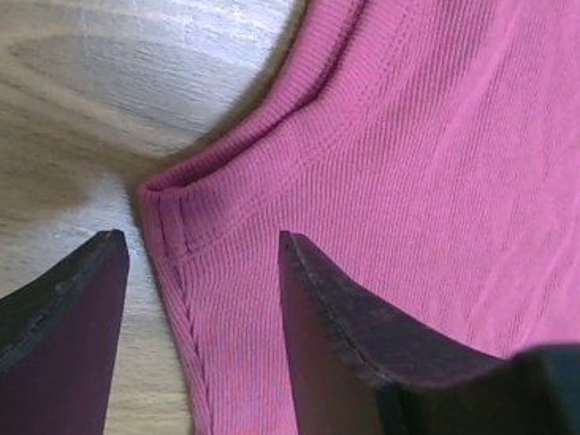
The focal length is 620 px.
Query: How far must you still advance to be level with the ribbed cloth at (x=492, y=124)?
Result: 6.5 cm
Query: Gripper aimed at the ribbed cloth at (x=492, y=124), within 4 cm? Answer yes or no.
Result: no
